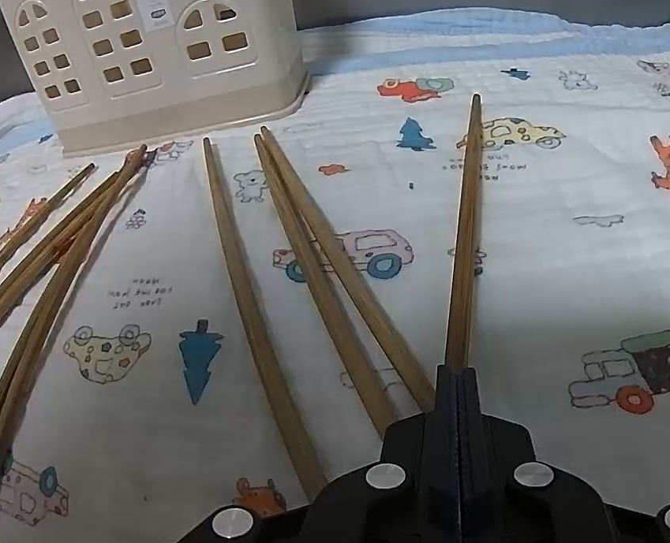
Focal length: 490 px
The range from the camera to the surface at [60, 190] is 0.28 metres.
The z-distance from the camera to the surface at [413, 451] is 0.09 metres.
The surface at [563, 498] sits 0.06 metres from the camera.
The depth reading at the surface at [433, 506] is 0.07 metres.
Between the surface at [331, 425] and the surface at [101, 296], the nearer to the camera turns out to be the surface at [331, 425].
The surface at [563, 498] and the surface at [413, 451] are 0.03 metres apart.
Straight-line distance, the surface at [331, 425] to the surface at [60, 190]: 0.24 metres.
